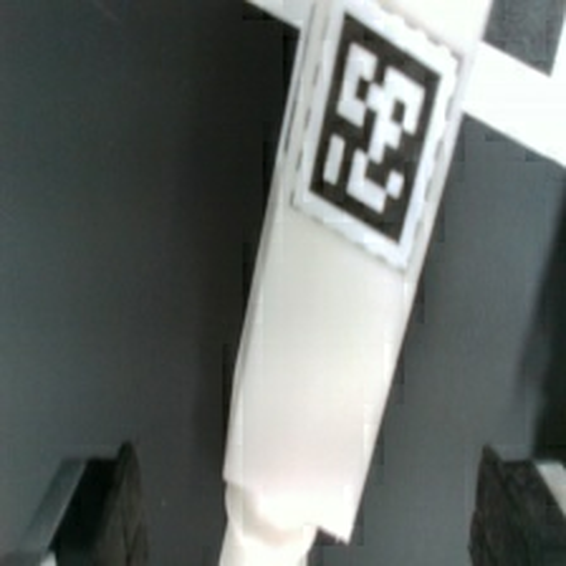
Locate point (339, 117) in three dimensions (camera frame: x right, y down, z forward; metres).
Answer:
(0.011, -0.018, 0.079)

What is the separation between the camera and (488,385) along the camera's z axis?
0.406 feet

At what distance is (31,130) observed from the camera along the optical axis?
0.108 meters

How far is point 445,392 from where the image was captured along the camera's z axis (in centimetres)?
12.4

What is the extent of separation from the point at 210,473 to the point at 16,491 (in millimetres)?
61

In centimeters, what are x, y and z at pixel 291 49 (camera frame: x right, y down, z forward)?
(0.1, -3.4, 10.6)

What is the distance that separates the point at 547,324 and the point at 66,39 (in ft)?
0.473

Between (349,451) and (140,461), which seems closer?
(349,451)

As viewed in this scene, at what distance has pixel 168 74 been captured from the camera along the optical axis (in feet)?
0.350

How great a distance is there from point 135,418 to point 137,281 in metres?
0.025

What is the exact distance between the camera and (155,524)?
12.9 centimetres

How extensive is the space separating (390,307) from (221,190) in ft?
0.168

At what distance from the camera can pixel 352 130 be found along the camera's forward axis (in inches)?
3.15

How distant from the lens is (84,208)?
112 millimetres

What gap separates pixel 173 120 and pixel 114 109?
0.61 inches

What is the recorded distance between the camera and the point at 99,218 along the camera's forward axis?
11.3cm

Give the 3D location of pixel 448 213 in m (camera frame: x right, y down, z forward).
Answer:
(0.046, -0.011, 0.115)

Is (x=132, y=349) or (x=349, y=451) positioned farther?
(x=132, y=349)

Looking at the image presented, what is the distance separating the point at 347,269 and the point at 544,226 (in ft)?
0.231

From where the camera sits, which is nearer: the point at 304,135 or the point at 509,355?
the point at 304,135

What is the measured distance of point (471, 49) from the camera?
78mm
